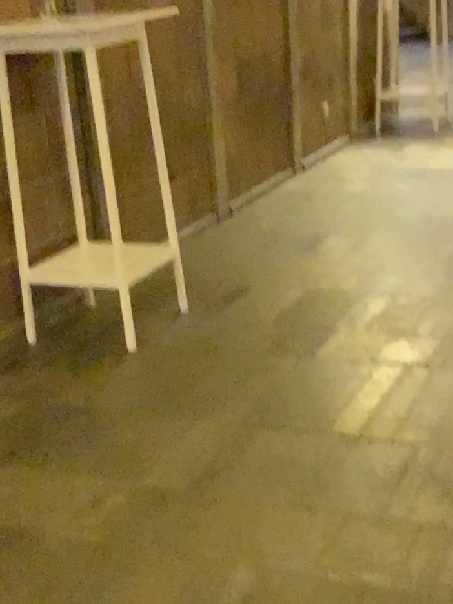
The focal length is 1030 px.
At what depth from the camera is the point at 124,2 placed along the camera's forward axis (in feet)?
16.0

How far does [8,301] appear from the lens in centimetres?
411

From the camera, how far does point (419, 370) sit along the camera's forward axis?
352 centimetres

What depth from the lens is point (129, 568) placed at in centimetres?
247

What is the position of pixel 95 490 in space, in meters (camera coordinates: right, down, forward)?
(-0.37, 0.53, 2.90)

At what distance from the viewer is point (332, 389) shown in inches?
136

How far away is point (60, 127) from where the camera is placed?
4.35m

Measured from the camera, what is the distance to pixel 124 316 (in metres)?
3.92

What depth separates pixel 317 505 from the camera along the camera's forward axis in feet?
8.93

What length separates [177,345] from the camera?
401 cm
